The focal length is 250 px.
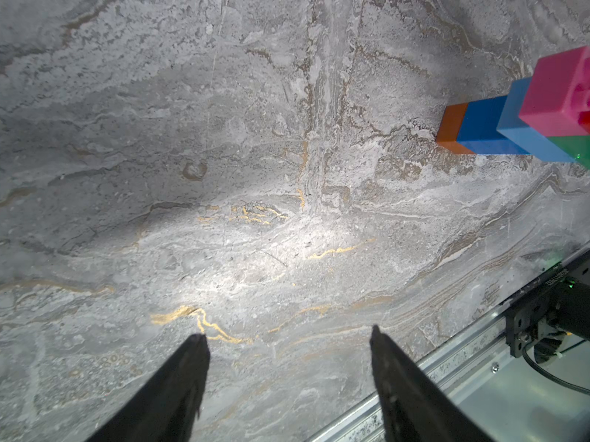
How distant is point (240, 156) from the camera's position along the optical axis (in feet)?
0.53

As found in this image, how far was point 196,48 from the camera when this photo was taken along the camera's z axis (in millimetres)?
139

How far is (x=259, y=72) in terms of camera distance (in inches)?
6.08

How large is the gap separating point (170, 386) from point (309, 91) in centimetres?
16.8

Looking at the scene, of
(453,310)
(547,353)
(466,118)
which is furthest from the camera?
(547,353)

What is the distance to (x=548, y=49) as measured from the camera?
25.0cm

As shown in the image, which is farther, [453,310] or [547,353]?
[547,353]

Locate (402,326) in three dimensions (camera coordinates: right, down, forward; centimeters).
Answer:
(10.7, 9.9, 25.5)

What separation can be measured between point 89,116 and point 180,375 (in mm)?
133

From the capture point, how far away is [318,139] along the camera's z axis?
179 mm

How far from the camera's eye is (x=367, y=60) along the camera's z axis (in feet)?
0.59

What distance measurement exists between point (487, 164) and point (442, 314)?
15.5 cm

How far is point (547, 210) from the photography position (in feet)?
1.02

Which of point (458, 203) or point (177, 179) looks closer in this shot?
point (177, 179)

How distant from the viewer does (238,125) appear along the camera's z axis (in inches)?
6.16

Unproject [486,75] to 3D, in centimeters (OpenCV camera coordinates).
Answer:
(17.6, -12.6, 22.6)

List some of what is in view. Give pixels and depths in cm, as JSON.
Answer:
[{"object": "pink block", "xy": [539, 115], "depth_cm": 13.4}]

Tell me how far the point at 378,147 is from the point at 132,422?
202 millimetres
